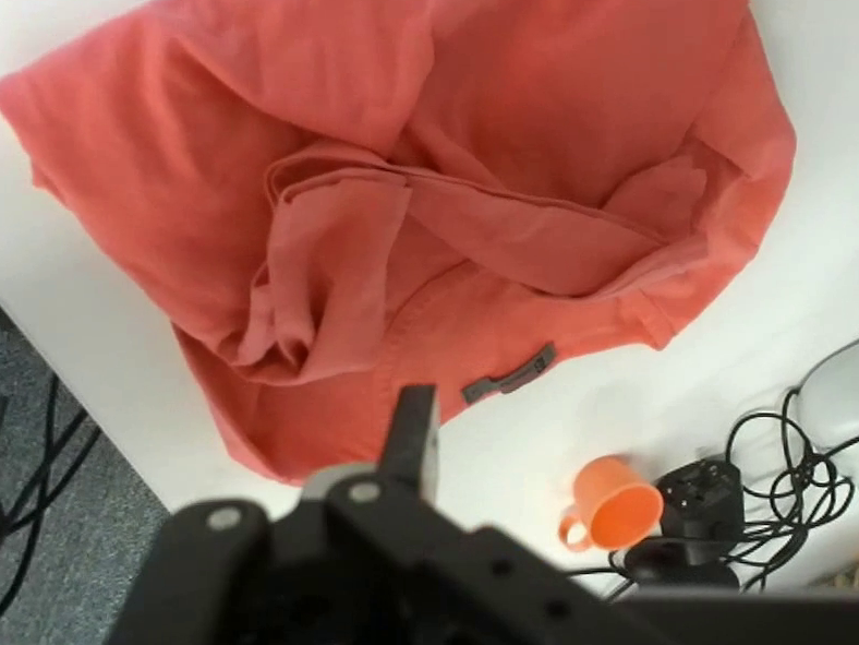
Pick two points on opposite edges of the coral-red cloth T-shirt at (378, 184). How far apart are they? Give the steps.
Actual span ≈ 33.5 cm
Endpoints: (134, 279), (758, 38)
Apparent span = √((758 − 134)² + (279 − 38)²) = 669 px
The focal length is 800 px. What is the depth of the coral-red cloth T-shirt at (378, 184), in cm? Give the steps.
Distance from the camera = focal length × actual span ÷ apparent span = 800 × 33.5 ÷ 669 = 40.1 cm
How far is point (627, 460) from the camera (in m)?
0.596
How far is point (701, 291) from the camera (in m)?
0.517
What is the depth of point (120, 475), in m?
1.351
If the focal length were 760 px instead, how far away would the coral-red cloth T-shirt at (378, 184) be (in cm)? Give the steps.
Distance from the camera = focal length × actual span ÷ apparent span = 760 × 33.5 ÷ 669 = 38.1 cm
